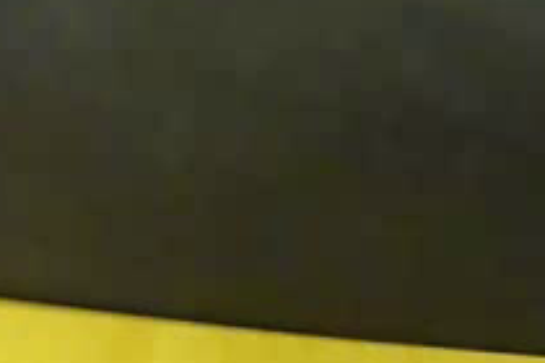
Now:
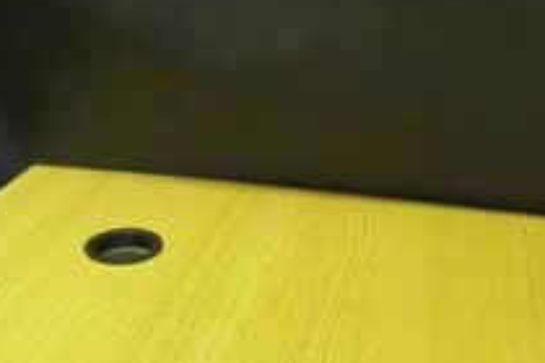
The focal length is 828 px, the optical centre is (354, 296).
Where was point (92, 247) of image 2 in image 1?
out of view
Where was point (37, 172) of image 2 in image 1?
out of view
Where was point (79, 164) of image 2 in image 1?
out of view
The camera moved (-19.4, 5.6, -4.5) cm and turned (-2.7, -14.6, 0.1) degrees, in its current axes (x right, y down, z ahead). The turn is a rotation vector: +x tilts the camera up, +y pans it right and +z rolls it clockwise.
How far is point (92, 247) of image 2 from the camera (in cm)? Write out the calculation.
In image 1: out of view, so can't triangulate
Depth ≈ 54.8 cm
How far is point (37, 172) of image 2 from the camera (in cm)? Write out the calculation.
In image 1: out of view, so can't triangulate
Depth ≈ 66.0 cm
